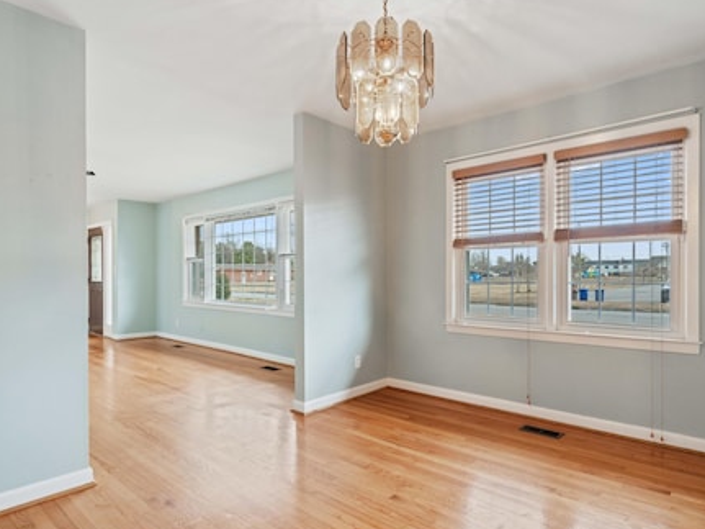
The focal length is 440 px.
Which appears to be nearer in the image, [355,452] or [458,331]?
[355,452]

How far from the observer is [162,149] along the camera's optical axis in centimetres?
492

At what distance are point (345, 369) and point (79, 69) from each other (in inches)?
114

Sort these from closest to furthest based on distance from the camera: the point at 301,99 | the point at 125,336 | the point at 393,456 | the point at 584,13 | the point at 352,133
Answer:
the point at 584,13, the point at 393,456, the point at 301,99, the point at 352,133, the point at 125,336

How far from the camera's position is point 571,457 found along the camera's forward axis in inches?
104

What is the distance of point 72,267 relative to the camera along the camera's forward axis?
2.50 metres

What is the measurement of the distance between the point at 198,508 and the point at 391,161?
3.38 m

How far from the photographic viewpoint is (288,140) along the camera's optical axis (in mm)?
4578

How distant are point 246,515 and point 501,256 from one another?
106 inches

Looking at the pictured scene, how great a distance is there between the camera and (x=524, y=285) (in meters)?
3.53

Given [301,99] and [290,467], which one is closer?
[290,467]

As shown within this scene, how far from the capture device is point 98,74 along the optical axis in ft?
10.3

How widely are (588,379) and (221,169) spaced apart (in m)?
4.81

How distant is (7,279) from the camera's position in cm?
231

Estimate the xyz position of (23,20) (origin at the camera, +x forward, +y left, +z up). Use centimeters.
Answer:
(240, 167, 125)

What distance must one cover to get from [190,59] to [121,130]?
1779mm

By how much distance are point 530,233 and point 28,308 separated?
3.32m

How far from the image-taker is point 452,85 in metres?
3.20

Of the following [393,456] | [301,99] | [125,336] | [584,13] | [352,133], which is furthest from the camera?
[125,336]

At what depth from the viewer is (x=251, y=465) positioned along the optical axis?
8.88 ft

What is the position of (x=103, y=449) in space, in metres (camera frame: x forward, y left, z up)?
(3.01, 1.64, -1.23)

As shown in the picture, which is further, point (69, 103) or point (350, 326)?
point (350, 326)

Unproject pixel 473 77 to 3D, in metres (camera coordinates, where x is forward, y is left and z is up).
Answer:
(3.05, -0.86, 1.31)
